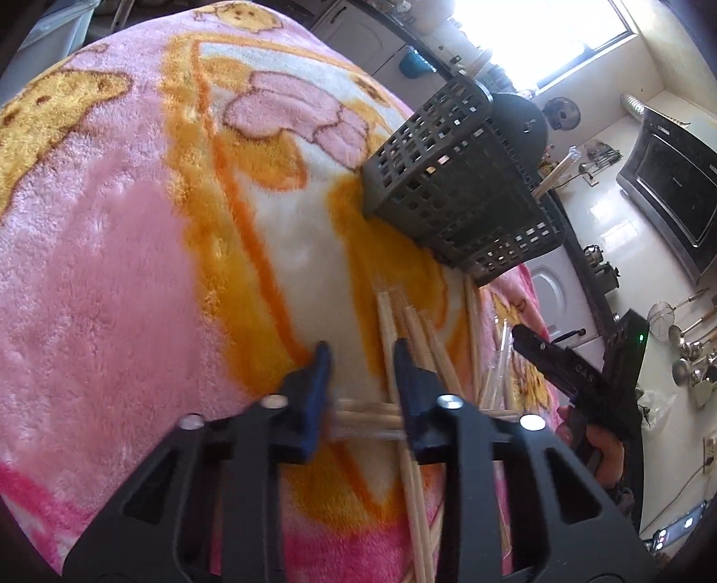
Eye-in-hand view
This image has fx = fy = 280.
between point [402, 371] and point [332, 190] which is further from camera
Tell me briefly. I think point [332, 190].
between point [149, 263] and point [583, 182] which is further from camera
Tell me briefly. I think point [583, 182].
between point [291, 176] and point [392, 86] which is further from camera
Tell me briefly. I think point [392, 86].
How far from the camera would you say point [351, 136] is (millimeters)? Tell me briefly. Depth: 240 millimeters.
Next, the distance between point [392, 86] and point [291, 176]. Report lengths in millimeters. Tell me briefly. approx 1420 millimeters
